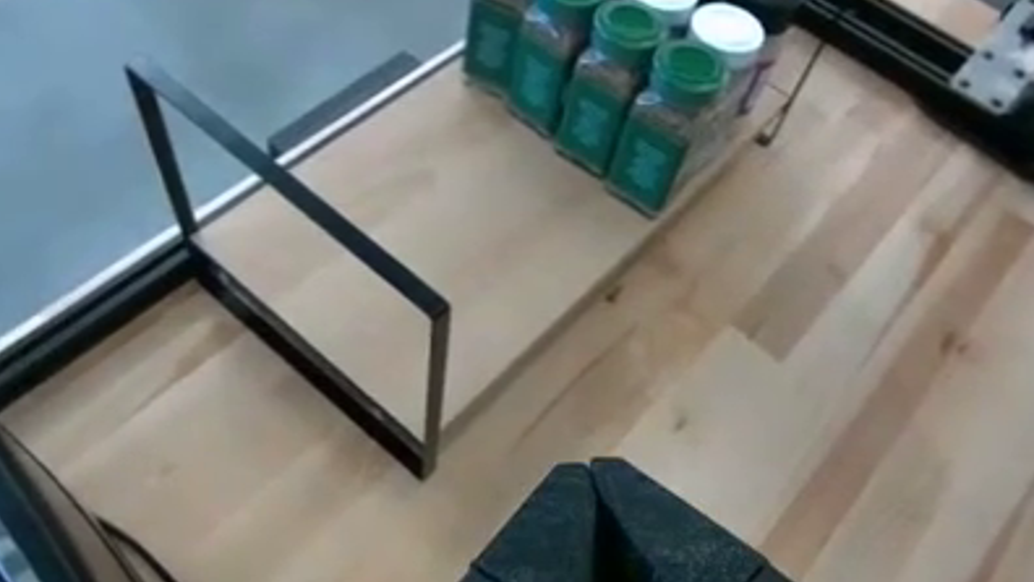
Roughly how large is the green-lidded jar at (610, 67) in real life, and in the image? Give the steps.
Actual size ~ 10.5 cm
Edges: (571, 157), (639, 5)
Size in the image = sqrt((639 - 571)**2 + (157 - 5)**2) = 167 px
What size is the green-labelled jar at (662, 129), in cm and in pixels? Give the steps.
Actual size ~ 10.5 cm
Edges: (629, 203), (700, 46)
Size in the image = sqrt((700 - 629)**2 + (203 - 46)**2) = 172 px
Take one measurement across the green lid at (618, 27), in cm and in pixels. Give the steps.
Actual size ~ 4.0 cm
Edges: (594, 15), (655, 46)
Size in the image = sqrt((655 - 594)**2 + (46 - 15)**2) = 68 px
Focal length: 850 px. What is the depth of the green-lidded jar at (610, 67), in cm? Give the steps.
Depth = focal length * actual size / size in the image = 850 * 10.5 / 167 = 53.4 cm
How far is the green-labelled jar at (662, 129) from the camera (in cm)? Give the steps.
Depth = focal length * actual size / size in the image = 850 * 10.5 / 172 = 51.9 cm
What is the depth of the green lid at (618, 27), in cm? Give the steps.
Depth = focal length * actual size / size in the image = 850 * 4.0 / 68 = 50.0 cm
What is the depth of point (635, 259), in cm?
60.1
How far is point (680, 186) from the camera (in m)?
0.55
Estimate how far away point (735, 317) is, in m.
0.58
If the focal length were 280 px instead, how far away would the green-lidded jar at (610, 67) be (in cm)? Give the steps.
Depth = focal length * actual size / size in the image = 280 * 10.5 / 167 = 17.6 cm
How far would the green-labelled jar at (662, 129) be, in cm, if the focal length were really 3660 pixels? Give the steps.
Depth = focal length * actual size / size in the image = 3660 * 10.5 / 172 = 223.4 cm
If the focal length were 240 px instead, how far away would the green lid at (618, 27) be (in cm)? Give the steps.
Depth = focal length * actual size / size in the image = 240 * 4.0 / 68 = 14.1 cm
